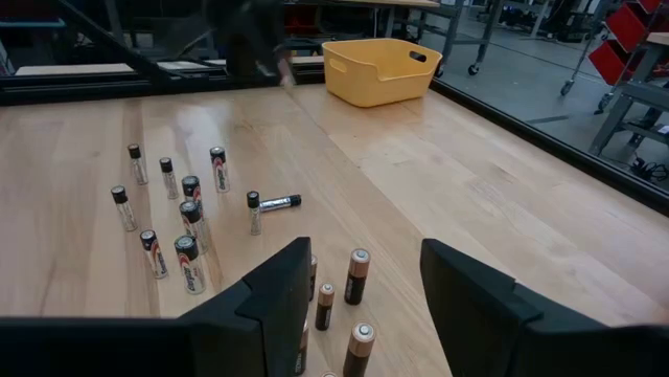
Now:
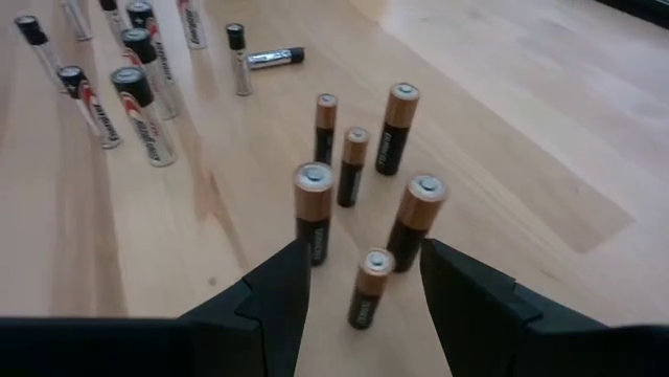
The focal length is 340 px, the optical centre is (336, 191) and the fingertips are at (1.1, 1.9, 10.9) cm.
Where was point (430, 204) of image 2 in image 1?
[365, 343]
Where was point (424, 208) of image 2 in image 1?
[362, 346]
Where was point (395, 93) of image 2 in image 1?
[354, 257]
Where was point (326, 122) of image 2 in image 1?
[310, 272]
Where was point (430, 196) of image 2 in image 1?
[365, 338]
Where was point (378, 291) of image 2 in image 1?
out of view
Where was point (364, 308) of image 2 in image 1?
out of view
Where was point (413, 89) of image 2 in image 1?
[366, 254]
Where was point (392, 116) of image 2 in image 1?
[353, 270]
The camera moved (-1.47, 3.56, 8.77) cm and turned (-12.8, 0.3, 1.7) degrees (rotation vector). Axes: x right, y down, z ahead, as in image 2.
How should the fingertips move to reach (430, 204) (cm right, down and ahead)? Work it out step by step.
Match in image 1: (365, 343)
Lens distortion: small
Corrected for the turn = (365, 343) rotated by (12.8, -0.3, -1.7) degrees = (364, 258)
Parallax in x = 364 - 430 = -66 px
Pixels from centre = 364 - 336 = 28 px
Depth = (focal length * move right - pixels from centre * move ahead) / parallax = (340 * (-1.47) - 28 * 8.77) / (-66) = (-499.8 - 245.56) / (-66) = -745.36 / (-66) = 11.3 cm
Right of the camera = (x - centre x) * depth / focal length = (430 - 336) * 11.3 / 340 = 3.1 cm
Down from the camera = (y - centre y) * depth / focal length = (204 - 191) * 11.3 / 340 = 0.4 cm
Offset = (right, down, depth) - fingertips = (3.1, 0.4, 11.3) - (1.1, 1.9, 10.9) = (2.0, -1.5, 0.4) cm
Between the fingers? maybe
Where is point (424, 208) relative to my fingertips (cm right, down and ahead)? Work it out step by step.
Match in image 1: (362, 346)
Lens distortion: small
Corrected for the turn = (362, 346) rotated by (12.8, -0.3, -1.7) degrees = (362, 261)
Parallax in x = 362 - 424 = -62 px
Pixels from centre = 362 - 336 = 26 px
Depth = (focal length * move right - pixels from centre * move ahead) / parallax = (340 * (-1.47) - 26 * 8.77) / (-62) = (-499.8 - 228.02) / (-62) = -727.82 / (-62) = 11.7 cm
Right of the camera = (x - centre x) * depth / focal length = (424 - 336) * 11.7 / 340 = 3.0 cm
Down from the camera = (y - centre y) * depth / focal length = (208 - 191) * 11.7 / 340 = 0.6 cm
Offset = (right, down, depth) - fingertips = (3.0, 0.6, 11.7) - (1.1, 1.9, 10.9) = (1.9, -1.3, 0.8) cm
Between the fingers? maybe
